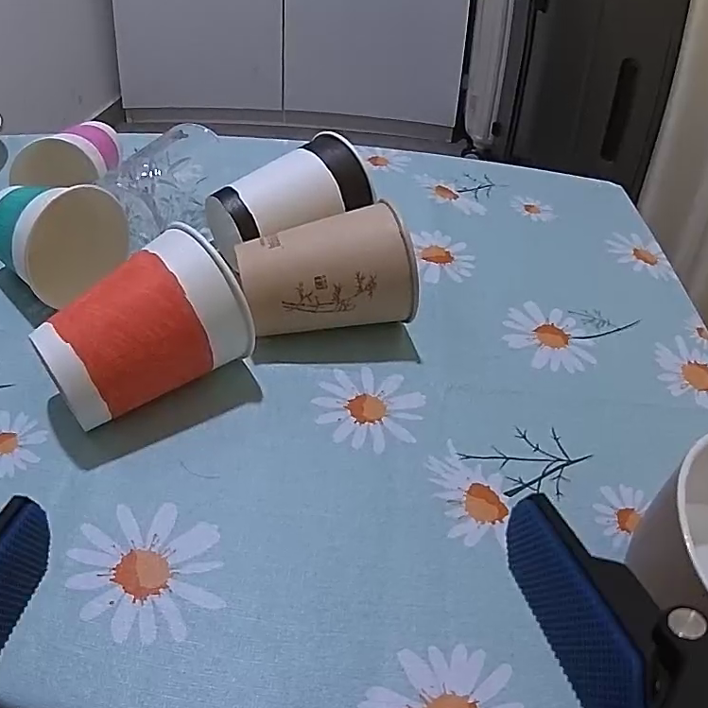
Q1. If this image were projected onto a thin translucent screen, which side of the black-and-white cup located at [296, 191] would the teal cup located at [55, 233] seem to be on, left or right, to someone standing behind the screen?
A1. Right

Q2. A crop window is centered on the teal cup located at [55, 233]. To re-center it on the brown paper cup located at [329, 283], which way should it slide, right or left?
A2. Right

Q3. Suppose a haze effect is added that grows stronger toward the bottom of the picture; which of the brown paper cup located at [329, 283] or the pink cup located at [69, 155] looks hazier?
A3. The brown paper cup

Q4. When pixel columns are numbered from the left, which object has the smaller column index, the black-and-white cup located at [296, 191] or the pink cup located at [69, 155]?
A4. The pink cup

Q5. Moving the pink cup located at [69, 155] the least distance sideways to touch a side border, which border, left or right, would it touch?
A5. Left

